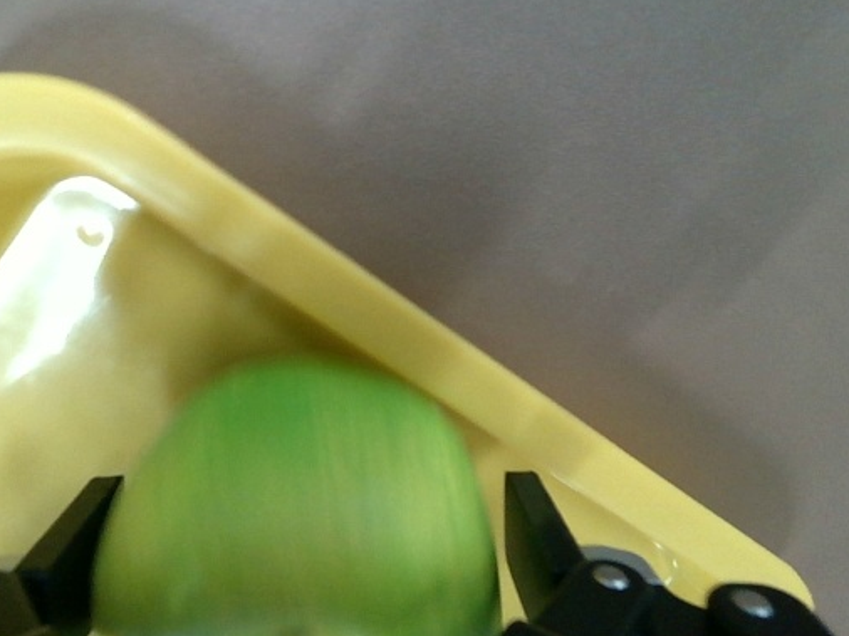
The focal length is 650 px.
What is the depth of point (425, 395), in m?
0.134
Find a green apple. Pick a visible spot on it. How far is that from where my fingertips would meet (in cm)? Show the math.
Where the fingertips would meet: at (317, 487), depth: about 16.4 cm
Green apple: at (306, 512), depth: about 10.4 cm
Ahead = object depth - fingertip depth = 10.4 - 16.4 = -6.0 cm
Right of the fingertips: about 0.2 cm
Down from the fingertips: about -1.8 cm
Straight-line distance = sqrt(ahead^2 + right^2 + down^2) = sqrt((-6.0)^2 + 0.2^2 + (-1.8)^2) = 6.3 cm
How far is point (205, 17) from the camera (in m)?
0.138
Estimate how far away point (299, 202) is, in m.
0.152
